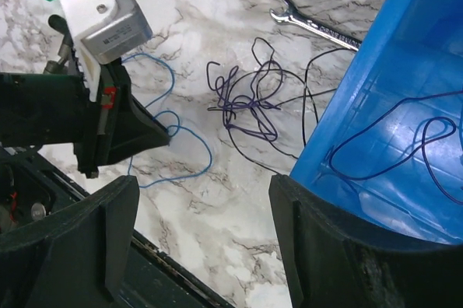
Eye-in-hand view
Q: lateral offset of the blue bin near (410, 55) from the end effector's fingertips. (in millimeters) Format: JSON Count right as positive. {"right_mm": 167}
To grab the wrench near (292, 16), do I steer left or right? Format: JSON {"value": "right"}
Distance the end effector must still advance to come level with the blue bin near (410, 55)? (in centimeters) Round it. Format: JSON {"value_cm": 13}
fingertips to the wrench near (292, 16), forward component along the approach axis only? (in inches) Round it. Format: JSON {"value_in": 8}
